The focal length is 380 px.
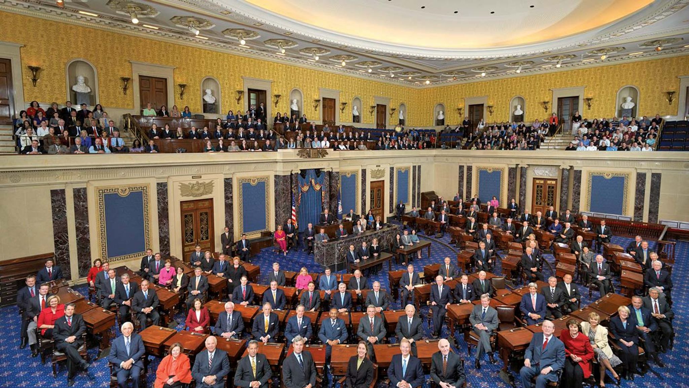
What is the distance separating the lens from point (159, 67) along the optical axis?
51.8 feet

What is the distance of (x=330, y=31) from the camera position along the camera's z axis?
16.4m

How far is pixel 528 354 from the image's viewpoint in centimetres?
618

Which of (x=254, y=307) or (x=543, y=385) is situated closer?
(x=543, y=385)

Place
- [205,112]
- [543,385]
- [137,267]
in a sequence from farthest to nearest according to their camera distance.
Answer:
[205,112], [137,267], [543,385]

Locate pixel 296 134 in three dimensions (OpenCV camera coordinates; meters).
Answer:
(-2.24, -2.79, 18.06)

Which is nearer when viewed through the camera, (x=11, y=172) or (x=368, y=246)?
(x=11, y=172)

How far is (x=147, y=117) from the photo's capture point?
14461mm

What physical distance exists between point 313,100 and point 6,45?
1305 centimetres

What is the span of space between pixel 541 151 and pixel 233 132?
1477cm

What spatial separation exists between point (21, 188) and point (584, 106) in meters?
25.0

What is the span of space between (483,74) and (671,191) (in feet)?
36.9

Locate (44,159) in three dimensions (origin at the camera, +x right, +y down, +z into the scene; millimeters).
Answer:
(-7891, -916, 10117)

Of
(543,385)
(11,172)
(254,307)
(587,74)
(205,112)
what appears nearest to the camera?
(543,385)

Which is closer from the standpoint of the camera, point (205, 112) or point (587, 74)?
point (205, 112)

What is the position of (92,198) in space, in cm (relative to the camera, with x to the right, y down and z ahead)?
(-734, 13, 1119)

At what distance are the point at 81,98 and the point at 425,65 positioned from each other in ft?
55.4

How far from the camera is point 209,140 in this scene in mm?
14117

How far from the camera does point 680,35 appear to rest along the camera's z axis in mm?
15789

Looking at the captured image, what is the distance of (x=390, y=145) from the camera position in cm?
2114

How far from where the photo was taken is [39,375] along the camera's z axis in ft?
22.1

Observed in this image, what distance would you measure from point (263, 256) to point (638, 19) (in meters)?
16.0

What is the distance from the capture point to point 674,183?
51.9 ft
